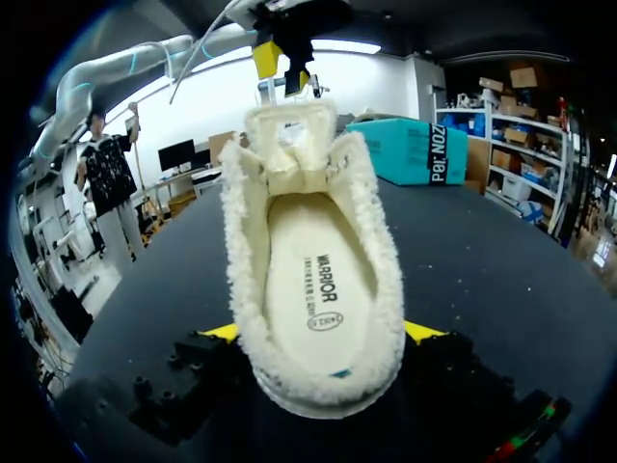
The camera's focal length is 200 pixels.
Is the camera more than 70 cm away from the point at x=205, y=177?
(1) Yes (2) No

1

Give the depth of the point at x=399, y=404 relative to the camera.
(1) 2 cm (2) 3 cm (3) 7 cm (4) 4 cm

3

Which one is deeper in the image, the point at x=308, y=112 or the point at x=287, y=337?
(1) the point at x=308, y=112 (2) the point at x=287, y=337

1

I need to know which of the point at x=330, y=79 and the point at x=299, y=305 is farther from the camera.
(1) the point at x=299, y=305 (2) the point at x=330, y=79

2

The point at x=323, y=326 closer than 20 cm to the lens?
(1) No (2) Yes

2

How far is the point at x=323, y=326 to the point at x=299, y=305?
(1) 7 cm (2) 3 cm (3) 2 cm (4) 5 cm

3

